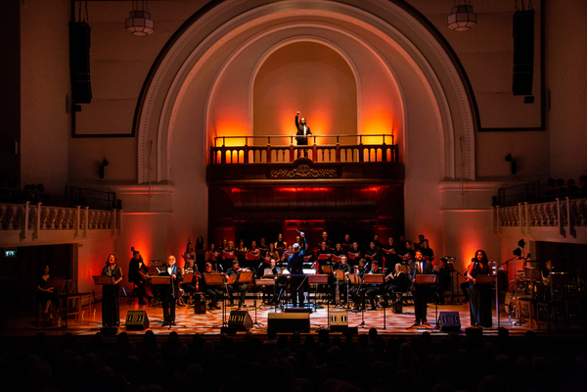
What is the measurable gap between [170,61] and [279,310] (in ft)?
29.4

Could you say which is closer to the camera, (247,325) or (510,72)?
(247,325)

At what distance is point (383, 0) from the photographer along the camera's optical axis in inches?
653

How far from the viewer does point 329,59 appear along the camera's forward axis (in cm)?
1953

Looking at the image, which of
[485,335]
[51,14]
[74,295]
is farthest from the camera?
[51,14]

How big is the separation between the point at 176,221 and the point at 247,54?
666cm

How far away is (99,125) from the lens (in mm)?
16766

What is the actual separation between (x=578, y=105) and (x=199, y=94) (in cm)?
1195

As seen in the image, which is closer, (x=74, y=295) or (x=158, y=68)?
(x=74, y=295)

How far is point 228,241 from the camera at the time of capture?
17031mm

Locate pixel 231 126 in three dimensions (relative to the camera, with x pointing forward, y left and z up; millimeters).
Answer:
(18703, 2277, 2528)

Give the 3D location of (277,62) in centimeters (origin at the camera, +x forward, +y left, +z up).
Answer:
(1964, 62, 514)

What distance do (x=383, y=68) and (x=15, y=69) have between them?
11779 millimetres

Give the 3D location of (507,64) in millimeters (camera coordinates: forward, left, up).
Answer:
(16281, -6822, 4199)

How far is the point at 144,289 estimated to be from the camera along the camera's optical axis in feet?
48.5

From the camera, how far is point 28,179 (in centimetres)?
1439

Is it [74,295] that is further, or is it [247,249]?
[247,249]

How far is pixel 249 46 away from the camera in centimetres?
1869

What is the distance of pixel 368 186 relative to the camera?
17531mm

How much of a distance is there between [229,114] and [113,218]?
5575mm

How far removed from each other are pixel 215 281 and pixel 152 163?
6.50m

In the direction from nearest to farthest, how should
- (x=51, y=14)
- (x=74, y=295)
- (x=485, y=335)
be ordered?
(x=485, y=335)
(x=74, y=295)
(x=51, y=14)

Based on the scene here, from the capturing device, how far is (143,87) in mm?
16750
